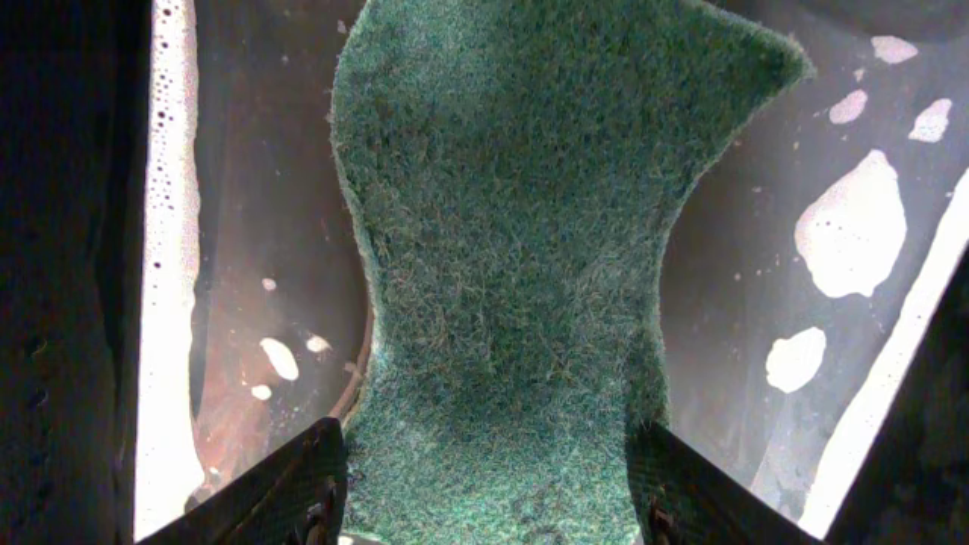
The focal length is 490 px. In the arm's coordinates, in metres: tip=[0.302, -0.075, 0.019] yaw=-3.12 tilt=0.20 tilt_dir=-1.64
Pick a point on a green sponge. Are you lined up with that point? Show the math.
Green sponge: at (515, 256)
Where the gripper would land: (483, 447)
Offset right in the image ≈ 0.006 m
Offset up in the image ≈ 0.038 m
Image right, in the arm's axes = (cos(yaw), sin(yaw)) = (cos(-3.12), sin(-3.12)) = (-1.000, -0.022)
Image up, in the arm's axes = (-sin(yaw), cos(yaw)) = (0.022, -1.000)
Move = offset right · image right + offset up · image up = 0.006 · (-1.000, -0.022) + 0.038 · (0.022, -1.000) = (-0.005, -0.038) m
New position = tip + move = (0.302, -0.075) + (-0.005, -0.038) = (0.297, -0.113) m
Distance to move = √((-0.005)² + (-0.038)²) = 0.038 m
Lined up (within 0.02 m)? 0.038 ≥ 0.02, so no
